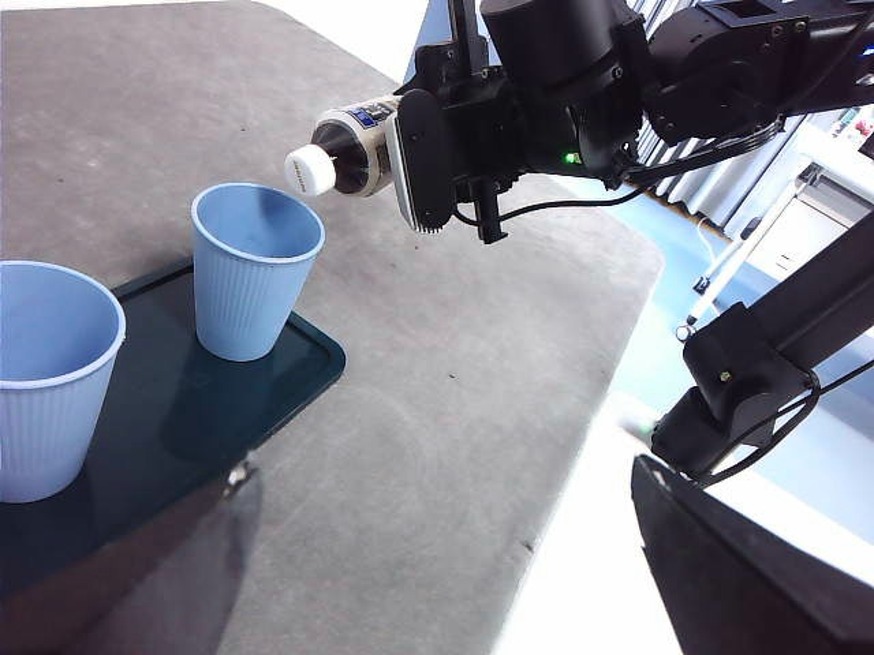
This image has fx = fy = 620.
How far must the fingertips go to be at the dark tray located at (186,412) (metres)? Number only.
0.344
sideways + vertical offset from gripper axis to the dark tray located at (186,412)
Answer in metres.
left 0.176 and down 0.129
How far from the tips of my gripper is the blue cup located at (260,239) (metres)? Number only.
0.386
